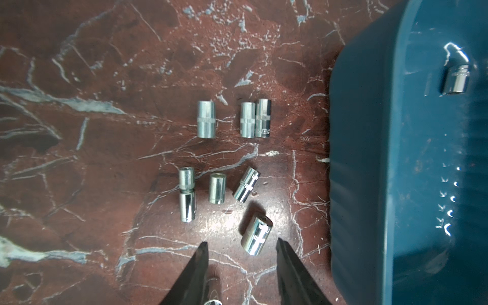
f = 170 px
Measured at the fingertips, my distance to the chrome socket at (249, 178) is 2 inches.
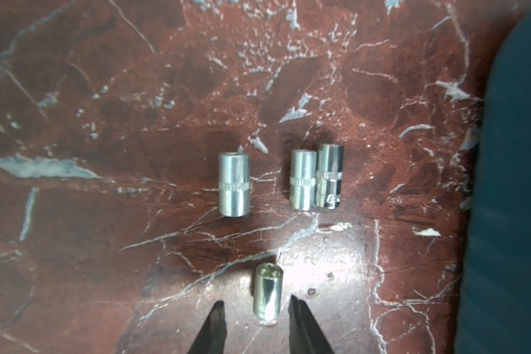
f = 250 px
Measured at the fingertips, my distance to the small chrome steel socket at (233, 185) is 2 inches.
